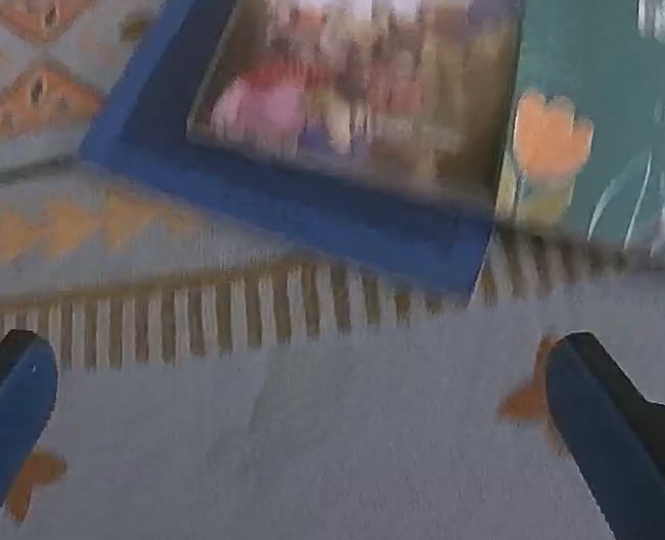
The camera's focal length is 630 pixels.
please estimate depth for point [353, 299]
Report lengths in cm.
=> Roughly 22.5 centimeters from the viewpoint.
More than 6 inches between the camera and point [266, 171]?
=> Yes
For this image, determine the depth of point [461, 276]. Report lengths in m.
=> 0.220 meters, roughly.
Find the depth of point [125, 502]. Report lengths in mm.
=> Roughly 208 millimeters from the viewpoint.
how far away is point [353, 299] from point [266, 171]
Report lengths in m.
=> Roughly 0.059 meters in a straight line.
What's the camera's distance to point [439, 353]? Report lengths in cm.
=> Estimated at 21.7 centimeters.
